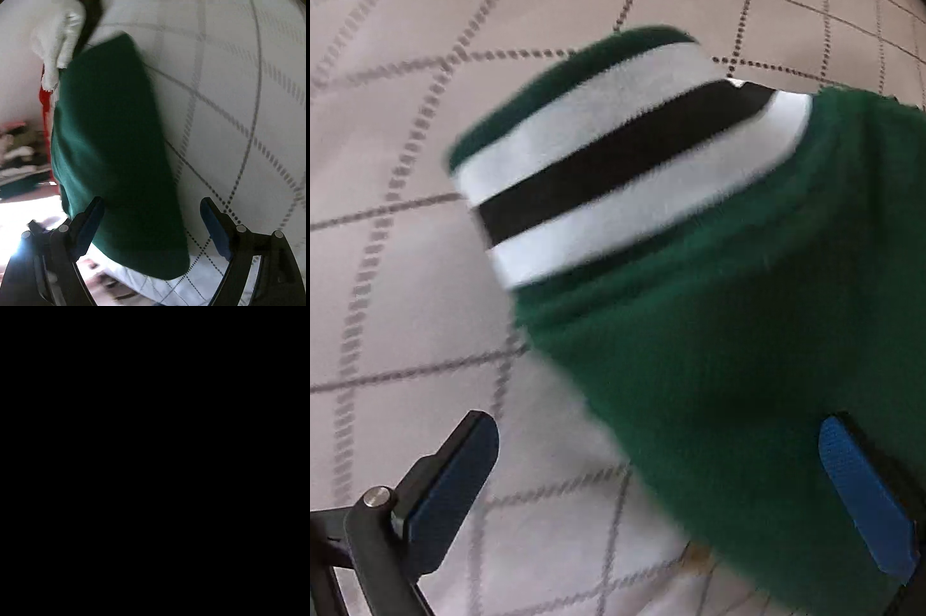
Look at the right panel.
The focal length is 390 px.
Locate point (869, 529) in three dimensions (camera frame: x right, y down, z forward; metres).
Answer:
(0.058, 0.054, 0.069)

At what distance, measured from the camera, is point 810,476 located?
4.30 inches

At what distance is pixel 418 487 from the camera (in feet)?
0.25

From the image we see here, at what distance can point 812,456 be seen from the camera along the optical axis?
0.359ft

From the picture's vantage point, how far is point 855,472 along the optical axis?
0.08 metres

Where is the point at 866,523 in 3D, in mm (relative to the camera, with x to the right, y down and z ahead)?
(58, 53, 71)

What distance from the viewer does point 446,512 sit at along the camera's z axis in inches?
3.13

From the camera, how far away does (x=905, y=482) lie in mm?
66

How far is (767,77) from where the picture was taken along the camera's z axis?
0.18m

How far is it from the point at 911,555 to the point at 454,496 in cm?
10.3

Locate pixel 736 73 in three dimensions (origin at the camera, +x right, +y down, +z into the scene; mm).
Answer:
(58, -121, 171)

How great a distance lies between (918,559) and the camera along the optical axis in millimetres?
47

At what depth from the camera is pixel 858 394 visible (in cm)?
10.9
